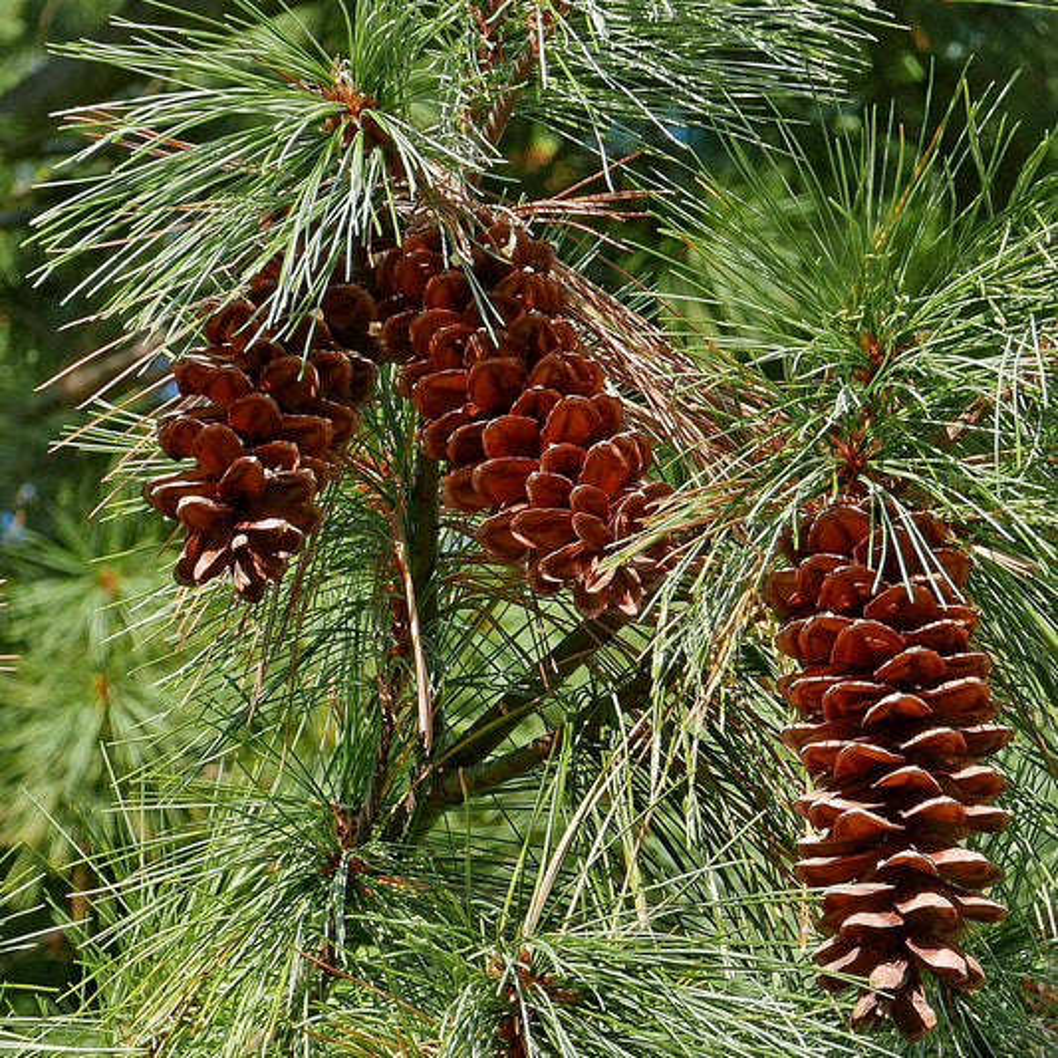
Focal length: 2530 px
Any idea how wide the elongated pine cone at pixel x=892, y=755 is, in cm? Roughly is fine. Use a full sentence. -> The elongated pine cone at pixel x=892, y=755 is roughly 6 centimeters across.
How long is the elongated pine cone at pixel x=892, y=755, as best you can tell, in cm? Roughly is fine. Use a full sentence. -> The length of the elongated pine cone at pixel x=892, y=755 is about 15 centimeters.
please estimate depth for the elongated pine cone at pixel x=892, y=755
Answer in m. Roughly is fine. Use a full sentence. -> The elongated pine cone at pixel x=892, y=755 appears at a camera distance of 0.70 meters.
